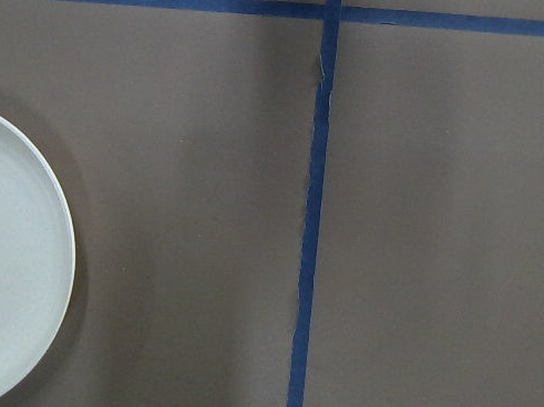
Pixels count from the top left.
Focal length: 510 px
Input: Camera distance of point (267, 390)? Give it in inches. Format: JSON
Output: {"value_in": 13.3}
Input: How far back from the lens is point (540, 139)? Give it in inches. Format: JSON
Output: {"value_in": 12.8}
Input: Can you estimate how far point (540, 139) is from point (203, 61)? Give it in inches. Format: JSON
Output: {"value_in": 8.7}
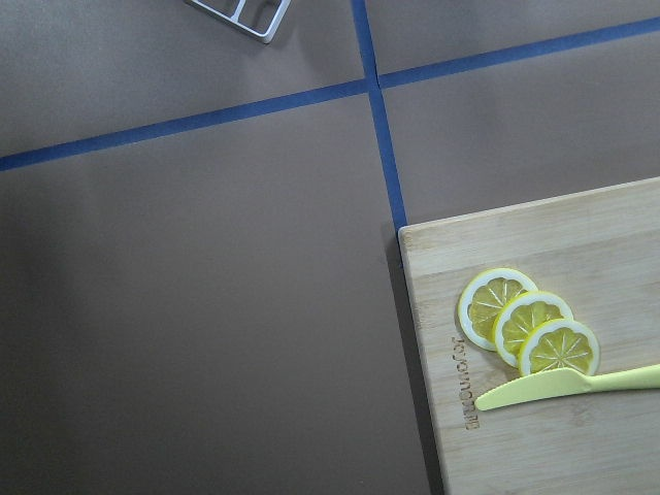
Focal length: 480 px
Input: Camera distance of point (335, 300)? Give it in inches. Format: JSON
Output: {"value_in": 13.9}
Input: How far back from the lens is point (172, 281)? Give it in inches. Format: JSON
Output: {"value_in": 13.9}
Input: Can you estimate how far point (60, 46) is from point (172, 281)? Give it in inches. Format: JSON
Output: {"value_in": 7.3}
